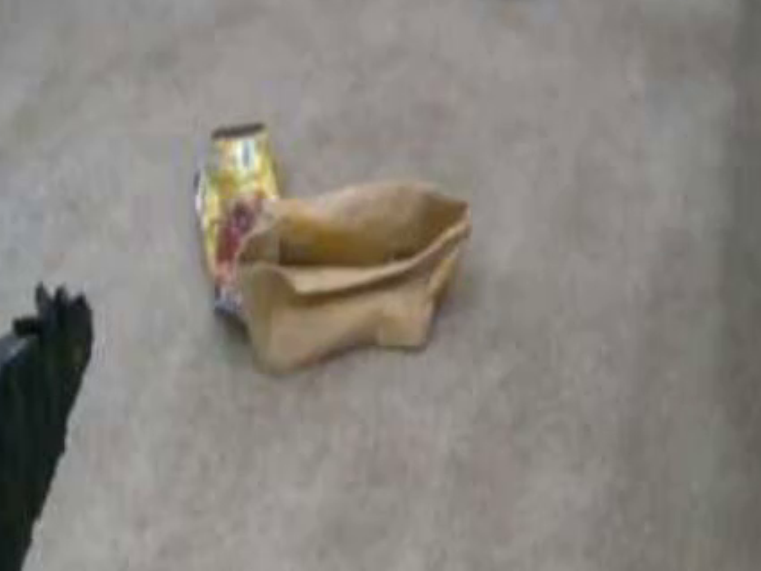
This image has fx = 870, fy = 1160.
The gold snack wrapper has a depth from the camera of 31 inches.
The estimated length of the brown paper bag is 7 inches.
